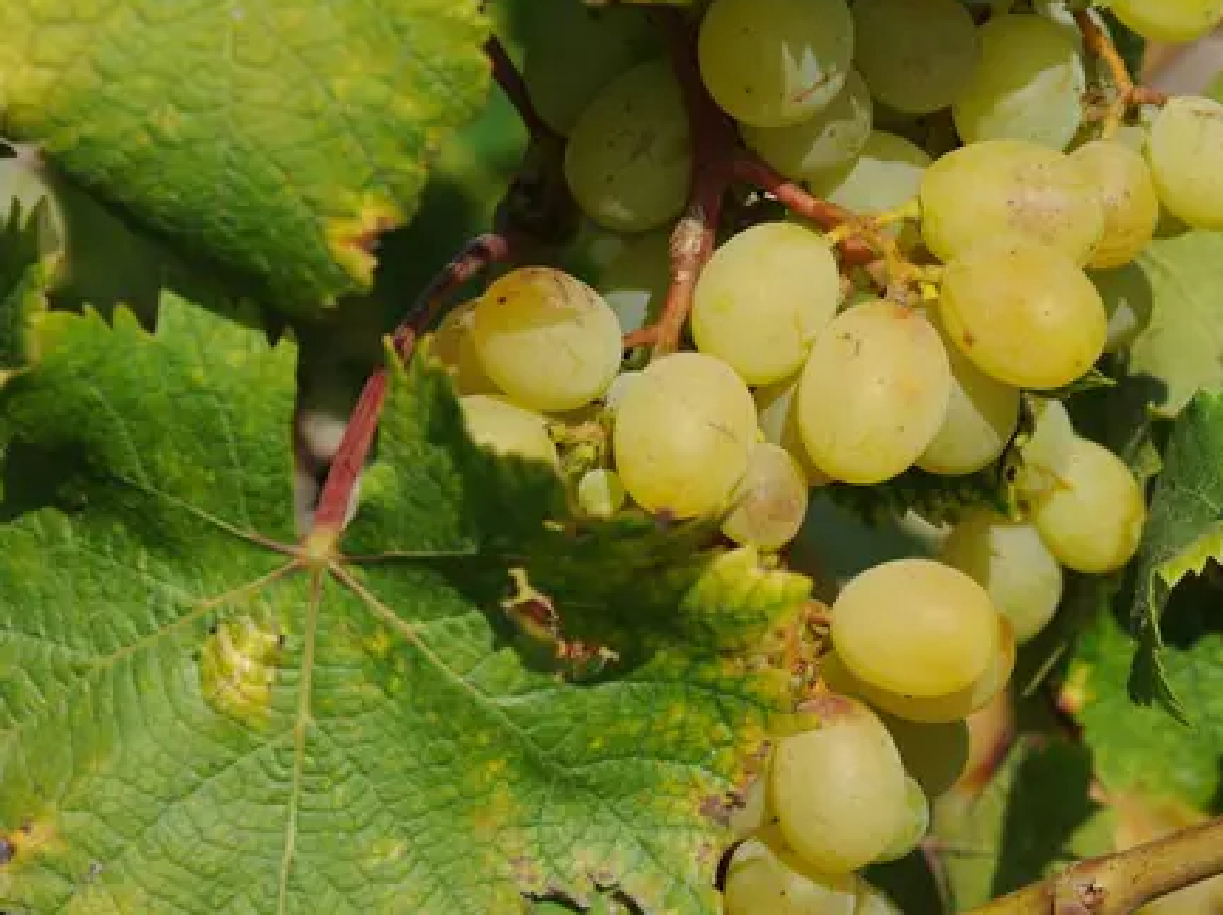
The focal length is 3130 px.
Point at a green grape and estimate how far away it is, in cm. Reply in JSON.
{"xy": [1009, 199], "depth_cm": 35.4}
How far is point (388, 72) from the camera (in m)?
0.34
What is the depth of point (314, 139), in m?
0.34
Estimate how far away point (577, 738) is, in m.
0.35
